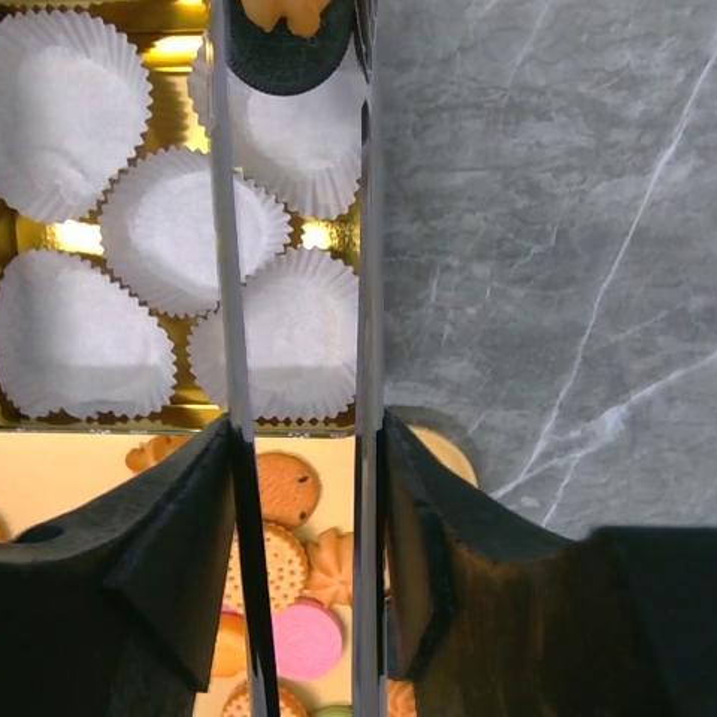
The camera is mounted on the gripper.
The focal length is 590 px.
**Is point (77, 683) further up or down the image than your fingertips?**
down

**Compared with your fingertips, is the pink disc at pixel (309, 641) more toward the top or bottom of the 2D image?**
bottom

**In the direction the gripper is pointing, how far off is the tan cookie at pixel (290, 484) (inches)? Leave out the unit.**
2.1

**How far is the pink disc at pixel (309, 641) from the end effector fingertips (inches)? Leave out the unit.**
7.7

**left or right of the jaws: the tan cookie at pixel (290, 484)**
left

